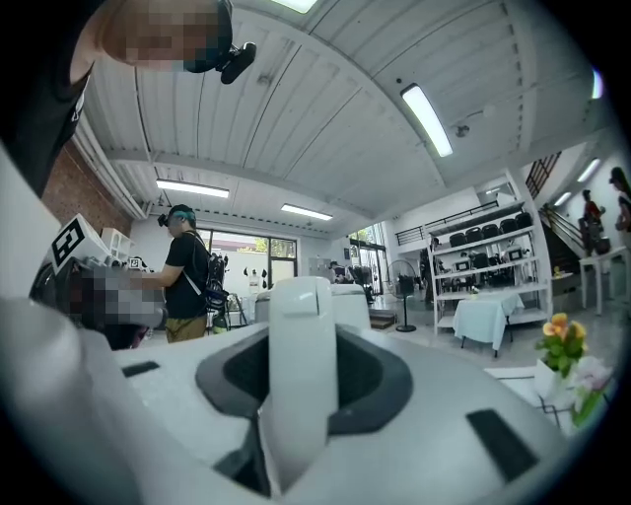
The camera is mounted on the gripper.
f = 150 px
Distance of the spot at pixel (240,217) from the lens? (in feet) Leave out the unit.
12.1
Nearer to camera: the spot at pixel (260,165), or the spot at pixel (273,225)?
spot at pixel (260,165)
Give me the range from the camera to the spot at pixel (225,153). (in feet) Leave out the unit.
5.7
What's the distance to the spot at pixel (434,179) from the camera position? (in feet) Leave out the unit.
7.3
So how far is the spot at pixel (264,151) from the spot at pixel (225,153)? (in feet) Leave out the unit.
1.9
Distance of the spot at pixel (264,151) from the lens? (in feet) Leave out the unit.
5.9
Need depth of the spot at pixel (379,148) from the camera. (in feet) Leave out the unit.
5.8
